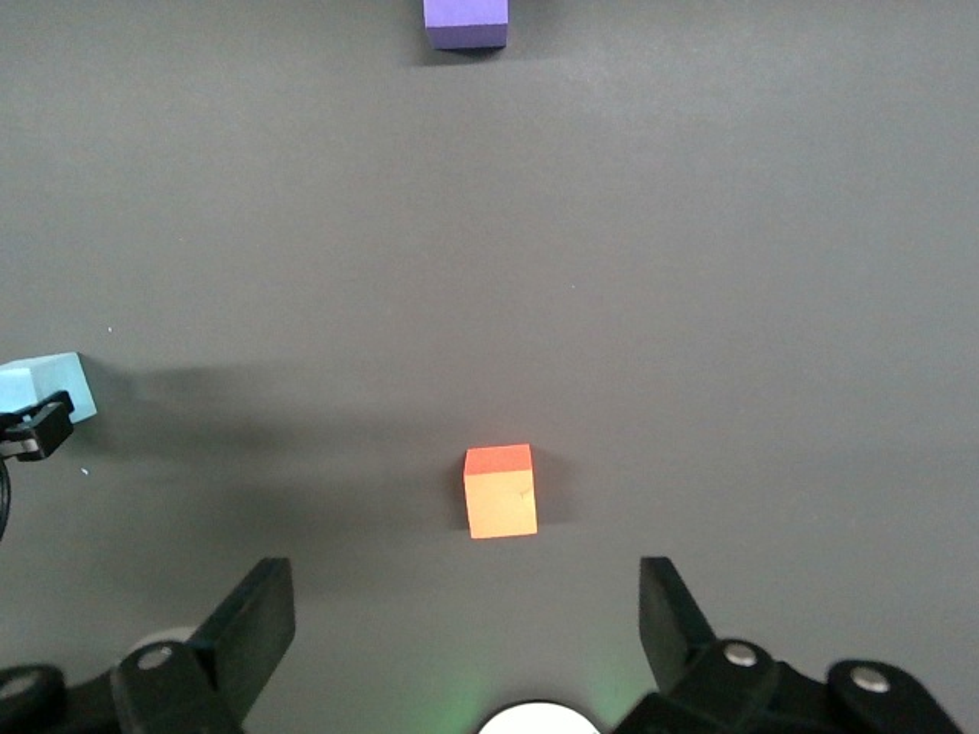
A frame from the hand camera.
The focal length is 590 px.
[INFO] the orange block at pixel (500, 494) width across: 6.2 cm
[INFO] the orange block at pixel (500, 494) / the blue block at pixel (51, 386) distance: 39.9 cm
